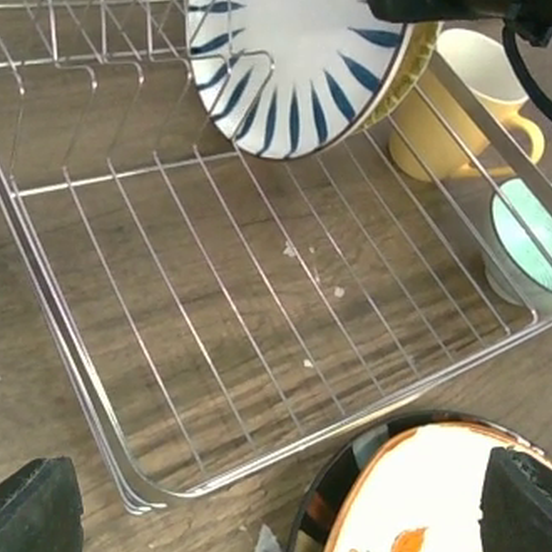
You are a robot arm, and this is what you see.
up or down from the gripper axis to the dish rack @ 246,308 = Down.
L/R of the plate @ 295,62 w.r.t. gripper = Right.
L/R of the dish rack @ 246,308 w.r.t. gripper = Left.
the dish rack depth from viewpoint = 417 mm.
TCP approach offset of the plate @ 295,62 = 371 mm.
